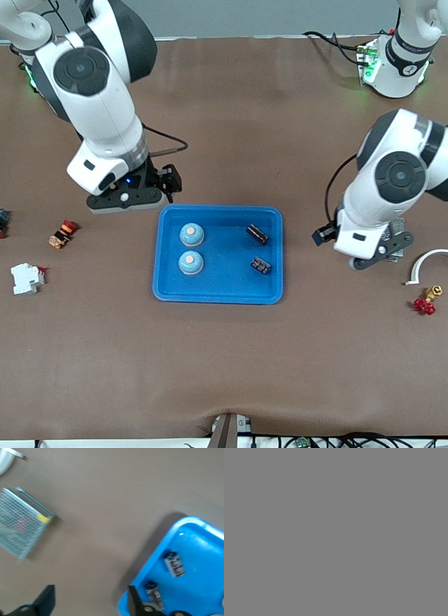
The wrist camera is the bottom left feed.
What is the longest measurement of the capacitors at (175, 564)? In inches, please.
2.1 inches
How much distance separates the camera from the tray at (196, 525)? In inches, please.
11.5 inches
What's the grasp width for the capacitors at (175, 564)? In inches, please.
1.1 inches
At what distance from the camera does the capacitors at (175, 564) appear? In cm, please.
31.1 centimeters
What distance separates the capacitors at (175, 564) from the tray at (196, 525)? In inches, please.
3.3 inches
